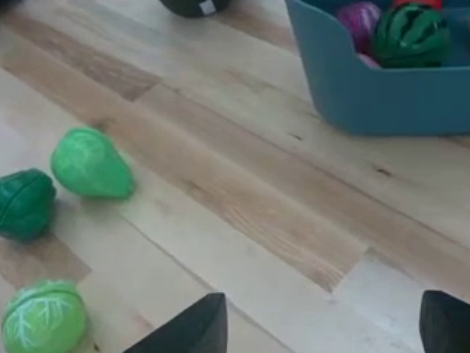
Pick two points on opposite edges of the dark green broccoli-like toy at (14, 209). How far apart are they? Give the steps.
True size ≈ 5.0 cm
Endpoints: (10, 238), (21, 170)
Size in pixels = √((21 - 10)² + (238 - 170)²) = 69 px
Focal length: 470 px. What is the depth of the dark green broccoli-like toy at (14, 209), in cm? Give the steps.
Distance = focal length × true size / size in pixels = 470 × 5.0 / 69 = 34.1 cm
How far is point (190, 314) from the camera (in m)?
0.092
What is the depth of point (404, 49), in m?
0.356
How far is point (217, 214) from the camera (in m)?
0.349
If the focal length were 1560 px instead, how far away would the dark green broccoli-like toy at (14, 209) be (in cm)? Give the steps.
Distance = focal length × true size / size in pixels = 1560 × 5.0 / 69 = 113.0 cm
